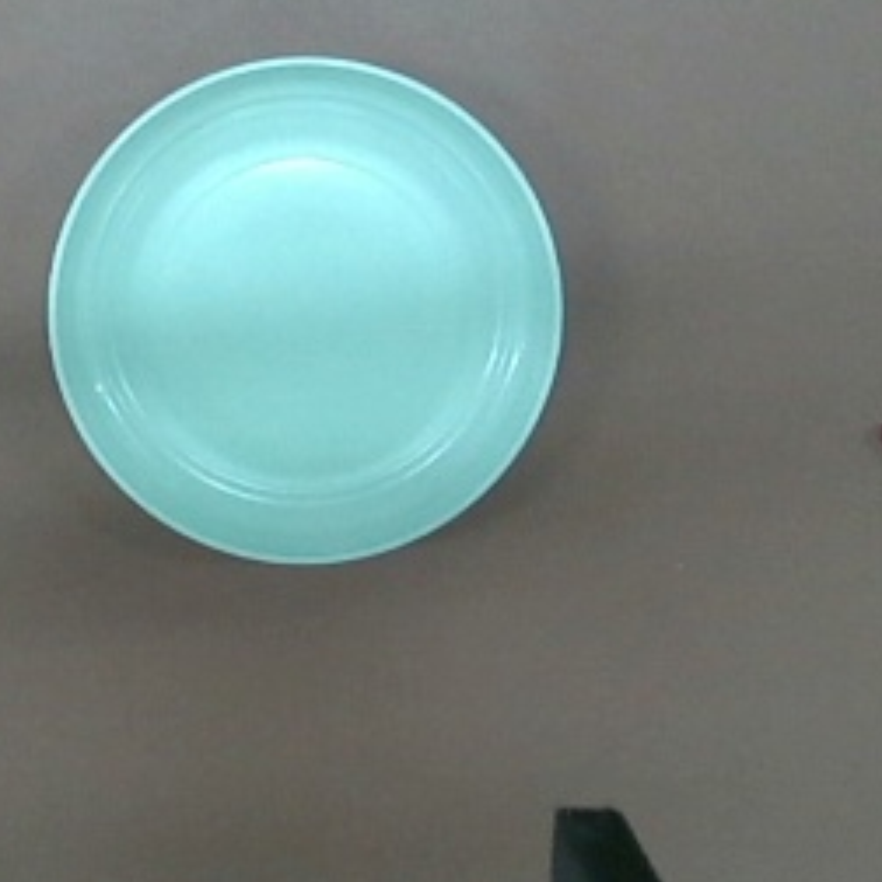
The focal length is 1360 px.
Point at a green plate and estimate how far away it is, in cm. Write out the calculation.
Position in the image: (306, 313)
Endpoints: (50, 311), (561, 311)
Apparent span = 561 − 50 = 511 px
Actual span ≈ 19.7 cm
Depth = focal length × actual span ÷ apparent span = 1360 × 19.7 ÷ 511 = 52.4 cm
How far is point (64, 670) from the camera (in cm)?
57.6
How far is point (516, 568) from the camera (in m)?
0.56
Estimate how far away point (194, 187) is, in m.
0.53
